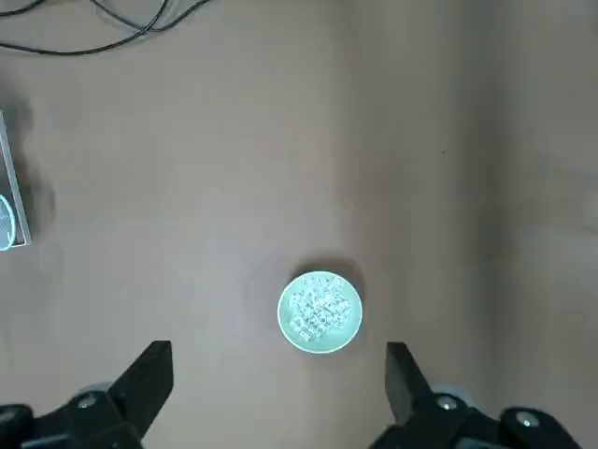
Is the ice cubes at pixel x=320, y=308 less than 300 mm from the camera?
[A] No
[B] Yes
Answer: A
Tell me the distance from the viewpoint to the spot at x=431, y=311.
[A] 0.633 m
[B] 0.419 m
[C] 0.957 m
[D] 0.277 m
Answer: A
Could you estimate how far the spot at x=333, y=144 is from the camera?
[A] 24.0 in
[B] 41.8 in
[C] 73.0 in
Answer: A
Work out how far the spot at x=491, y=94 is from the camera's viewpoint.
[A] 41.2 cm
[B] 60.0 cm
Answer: B
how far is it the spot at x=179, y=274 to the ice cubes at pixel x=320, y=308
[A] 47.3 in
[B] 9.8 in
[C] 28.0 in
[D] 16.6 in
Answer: B
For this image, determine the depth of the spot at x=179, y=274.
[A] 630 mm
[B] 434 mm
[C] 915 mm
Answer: A
